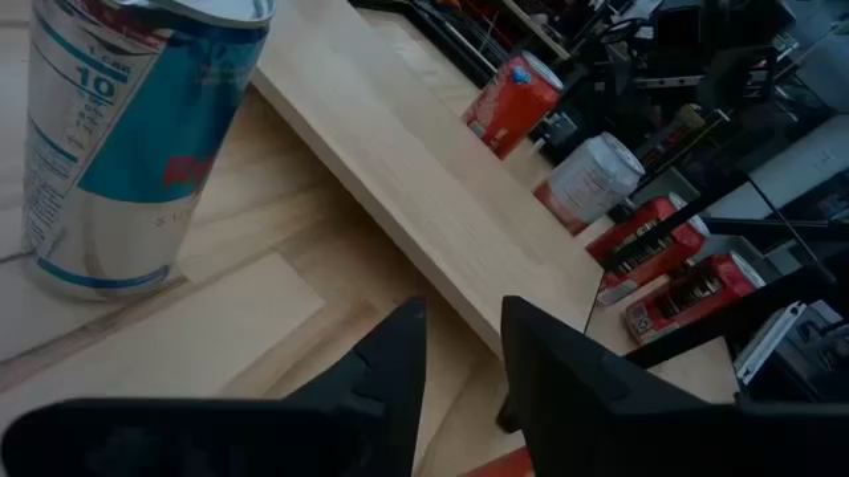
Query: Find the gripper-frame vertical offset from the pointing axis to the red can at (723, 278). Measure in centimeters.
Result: 11.1 cm down
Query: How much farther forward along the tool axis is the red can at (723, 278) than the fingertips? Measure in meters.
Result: ~0.265 m
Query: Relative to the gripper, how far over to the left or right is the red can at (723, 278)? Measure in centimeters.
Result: 26.4 cm right
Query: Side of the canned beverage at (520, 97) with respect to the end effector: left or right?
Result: Right
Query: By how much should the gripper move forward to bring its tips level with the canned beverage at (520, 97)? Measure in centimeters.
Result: ~32.9 cm
